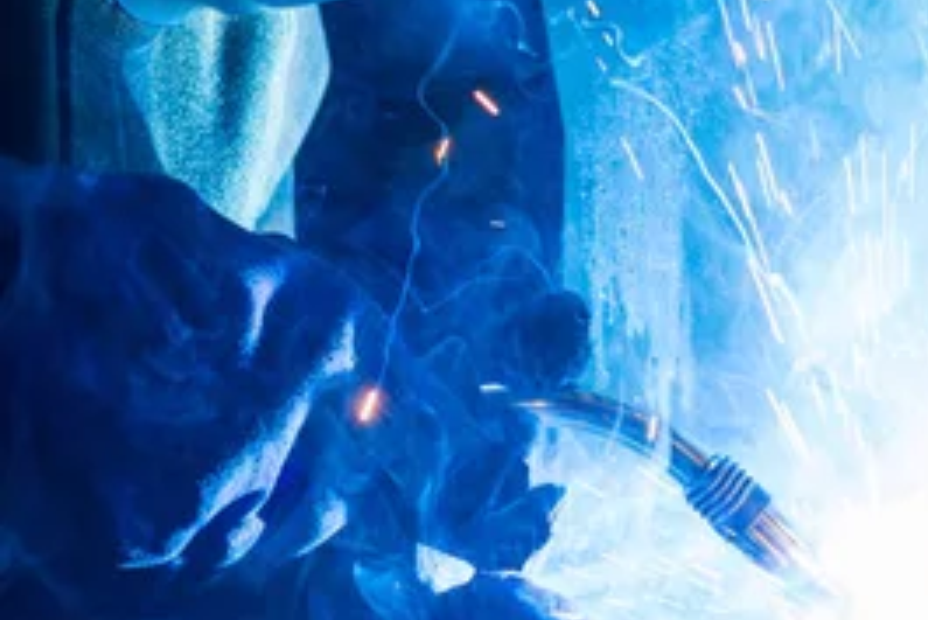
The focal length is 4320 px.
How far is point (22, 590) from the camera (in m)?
1.57
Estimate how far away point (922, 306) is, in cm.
190.6
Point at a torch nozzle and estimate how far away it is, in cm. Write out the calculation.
Location: (698, 485)
Opposite edges: (562, 390), (835, 593)
Span in the image = sqrt((835 - 562)^2 + (593 - 390)^2) = 340 px
Physical span ≈ 14.0 cm
Depth = focal length * physical span / span in the image = 4320 * 14.0 / 340 = 177.9 cm
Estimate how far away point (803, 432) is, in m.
1.97
